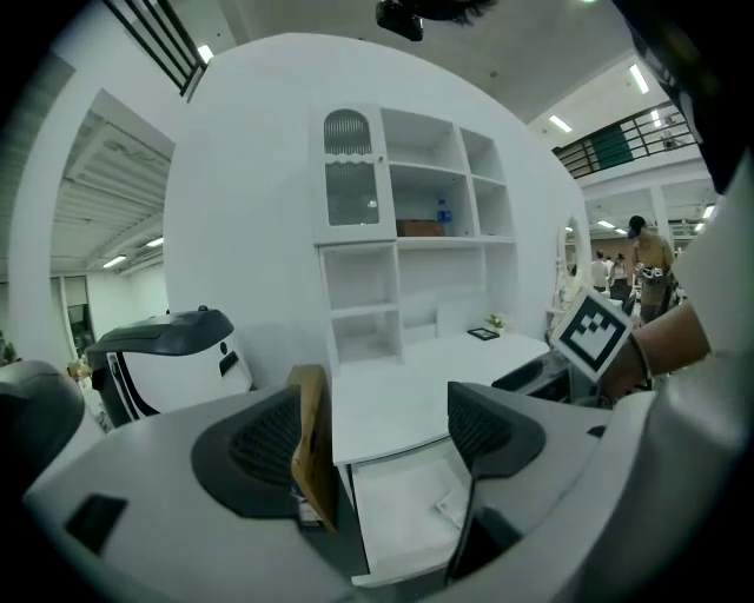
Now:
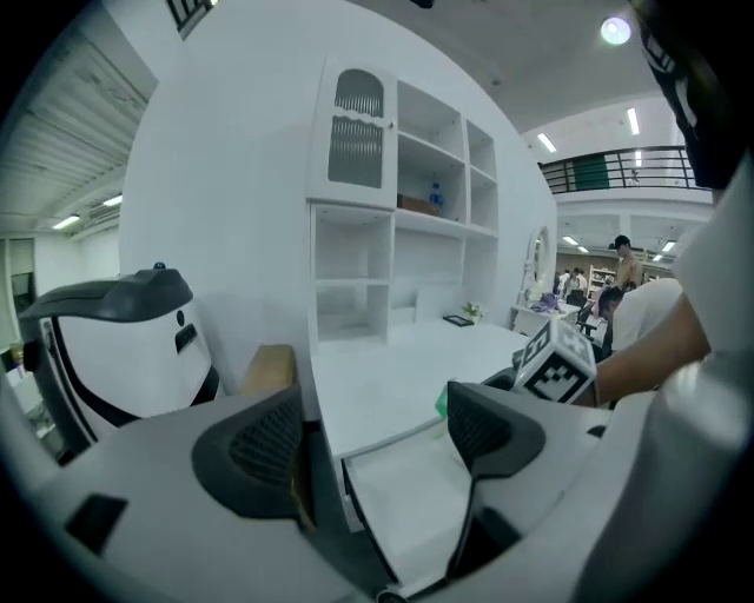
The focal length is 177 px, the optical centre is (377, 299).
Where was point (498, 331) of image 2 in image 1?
[522, 341]
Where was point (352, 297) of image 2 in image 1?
[373, 320]
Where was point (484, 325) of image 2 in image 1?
[510, 336]
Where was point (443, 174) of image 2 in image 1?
[447, 189]
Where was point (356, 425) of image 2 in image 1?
[359, 439]
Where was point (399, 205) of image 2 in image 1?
[401, 234]
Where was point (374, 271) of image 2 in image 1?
[388, 295]
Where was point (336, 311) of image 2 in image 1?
[359, 333]
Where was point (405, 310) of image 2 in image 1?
[426, 327]
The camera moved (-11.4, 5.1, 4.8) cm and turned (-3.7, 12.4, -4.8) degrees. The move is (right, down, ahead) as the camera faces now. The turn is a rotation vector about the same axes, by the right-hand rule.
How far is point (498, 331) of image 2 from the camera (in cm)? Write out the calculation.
Same point in image 1: (522, 341)
Lens distortion: too large to triangulate
Depth ≈ 87.9 cm
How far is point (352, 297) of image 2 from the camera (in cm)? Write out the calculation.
Same point in image 1: (373, 320)
Lens distortion: small
Corrected for the turn = (373, 320) rotated by (3.7, -12.4, 4.8) degrees = (333, 307)
Disparity in x = 333 − 352 = -19 px
Pixels from centre = 333 − 377 = -44 px
Depth = (focal length × move right − pixels from centre × move ahead) / disparity = (177 × (-11.4) − (-44) × 4.8) / (-19) = (-2017.8 − (-211.2)) / (-19) = -1806.6 / (-19) = 95.1 cm
